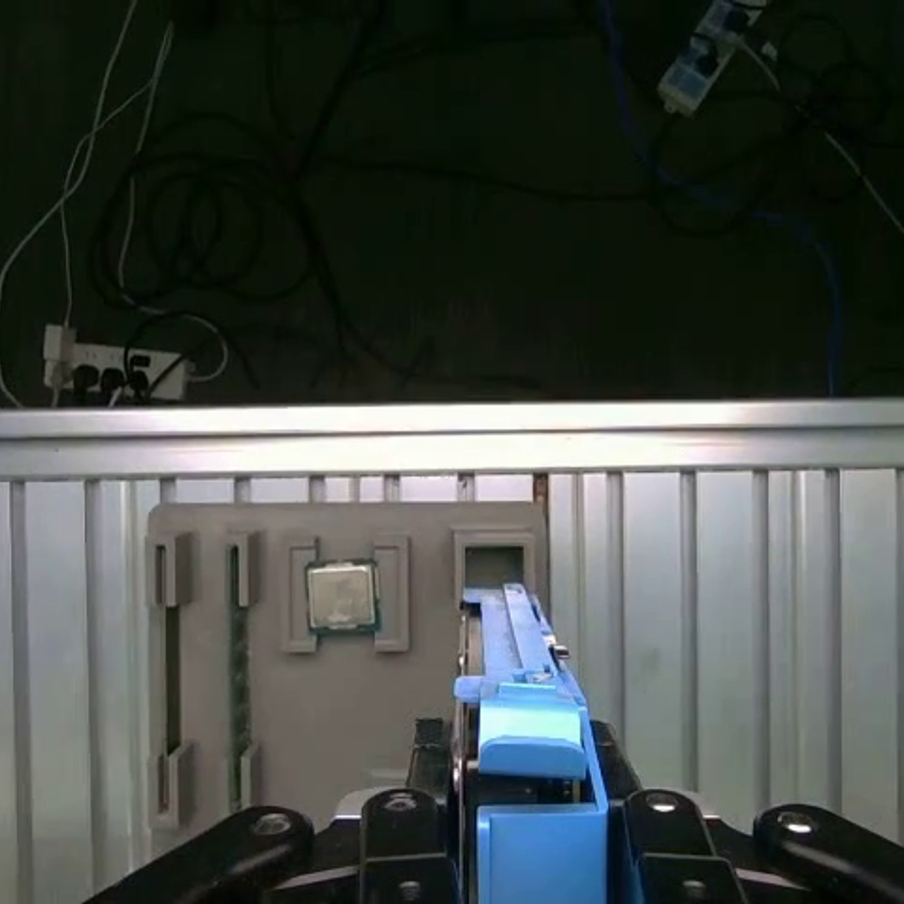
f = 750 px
Question: If a depth cutoff kept only the closer of the disk and the CPU chip at (341,596), would the disk be cut out?
Answer: no

Question: Of the CPU chip at (341,596) and the disk, is the disk the one that isn't nearer the camera?
Answer: no

Question: Which piece, right or left, would the disk land in if the picture were sliced top to bottom at a point between the CPU chip at (341,596) and the disk?
Answer: right

Question: A vertical partition drawn in the image halfway between the disk and the CPU chip at (341,596) splits the picture in two. Which part holds the disk: left or right?
Answer: right

